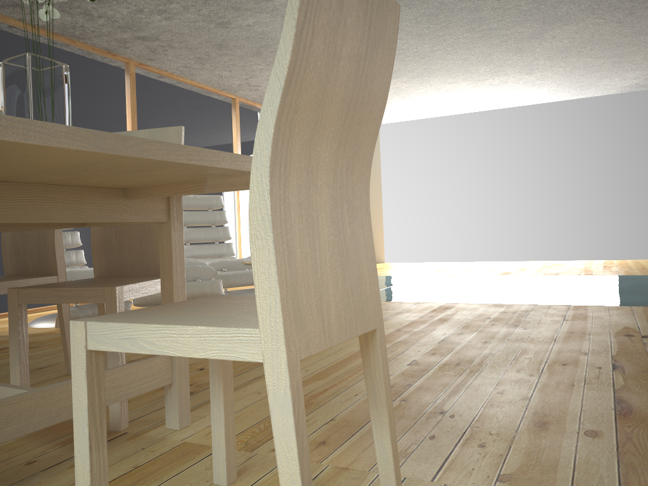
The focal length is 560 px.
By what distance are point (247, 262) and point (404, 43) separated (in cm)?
299

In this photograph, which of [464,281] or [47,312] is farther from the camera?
[464,281]

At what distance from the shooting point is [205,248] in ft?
16.1

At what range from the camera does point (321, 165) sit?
0.95m

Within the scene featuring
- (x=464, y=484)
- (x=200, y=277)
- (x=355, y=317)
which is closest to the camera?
(x=355, y=317)

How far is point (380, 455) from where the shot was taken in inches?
42.8

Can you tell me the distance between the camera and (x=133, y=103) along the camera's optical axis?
5.82m

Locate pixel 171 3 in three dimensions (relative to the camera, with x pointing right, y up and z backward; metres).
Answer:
(-1.22, 1.77, -4.47)

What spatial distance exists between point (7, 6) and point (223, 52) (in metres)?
1.96

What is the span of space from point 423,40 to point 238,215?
3.30 m

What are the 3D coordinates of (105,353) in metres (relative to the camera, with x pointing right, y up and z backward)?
(-0.86, -0.50, -2.21)

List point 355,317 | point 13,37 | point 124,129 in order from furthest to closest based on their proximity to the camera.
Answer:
1. point 124,129
2. point 13,37
3. point 355,317

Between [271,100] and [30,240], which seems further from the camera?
[30,240]

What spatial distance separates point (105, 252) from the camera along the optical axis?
216 centimetres

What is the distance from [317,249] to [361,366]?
1577 millimetres

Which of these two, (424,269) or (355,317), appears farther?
(424,269)

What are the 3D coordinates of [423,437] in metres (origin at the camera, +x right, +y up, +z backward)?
(0.27, -0.58, -1.55)

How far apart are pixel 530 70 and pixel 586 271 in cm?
250

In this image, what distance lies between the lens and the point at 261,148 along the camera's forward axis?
82cm

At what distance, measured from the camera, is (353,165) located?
105cm

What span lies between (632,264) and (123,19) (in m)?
6.63

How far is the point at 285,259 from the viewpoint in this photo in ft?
2.75

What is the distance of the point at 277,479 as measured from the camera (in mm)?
1322
